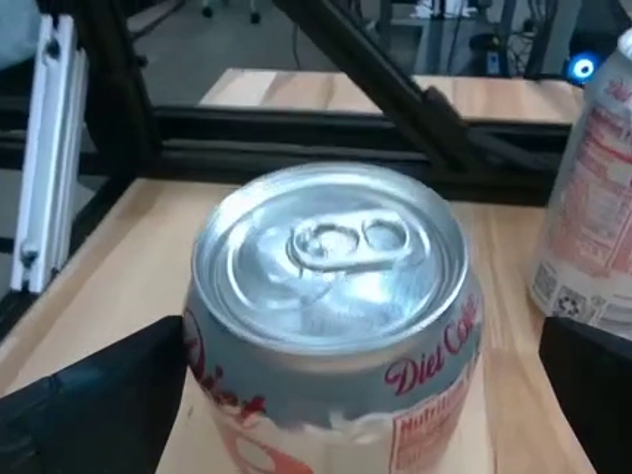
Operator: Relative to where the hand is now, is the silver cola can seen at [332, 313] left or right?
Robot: left
